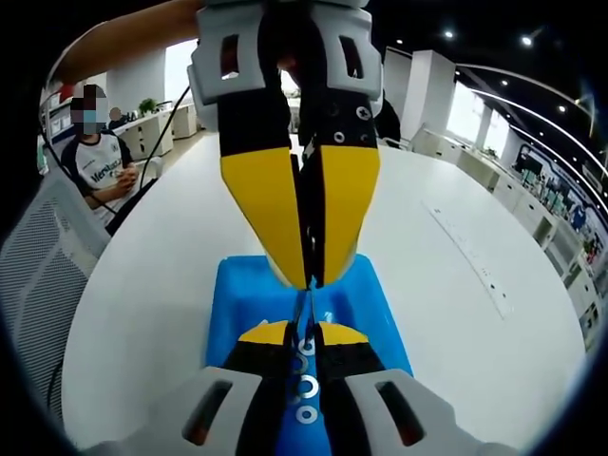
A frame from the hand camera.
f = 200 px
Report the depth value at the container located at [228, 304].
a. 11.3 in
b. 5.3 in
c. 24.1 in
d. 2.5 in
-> b
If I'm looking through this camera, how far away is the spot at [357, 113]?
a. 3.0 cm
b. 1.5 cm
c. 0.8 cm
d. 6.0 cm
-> d
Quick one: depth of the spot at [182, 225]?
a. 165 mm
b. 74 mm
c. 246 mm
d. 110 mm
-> c
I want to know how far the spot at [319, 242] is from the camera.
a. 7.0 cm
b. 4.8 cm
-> a
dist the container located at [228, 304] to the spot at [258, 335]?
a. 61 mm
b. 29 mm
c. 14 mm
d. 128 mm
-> a
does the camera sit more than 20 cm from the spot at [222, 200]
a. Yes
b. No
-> a
